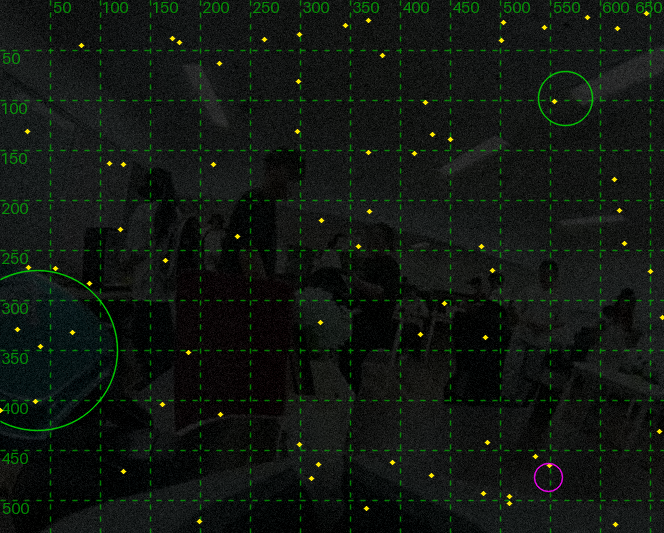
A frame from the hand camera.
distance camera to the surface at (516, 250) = 16.8 feet.
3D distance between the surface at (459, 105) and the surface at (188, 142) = 13.9 feet.
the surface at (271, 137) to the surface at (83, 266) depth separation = 9.2 feet.
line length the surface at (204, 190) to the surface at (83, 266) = 9.7 feet.
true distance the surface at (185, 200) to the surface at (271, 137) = 6.2 feet.
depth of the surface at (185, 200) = 14.9 feet.
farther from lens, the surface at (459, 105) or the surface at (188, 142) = The surface at (188, 142).
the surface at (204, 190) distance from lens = 14.3 feet.
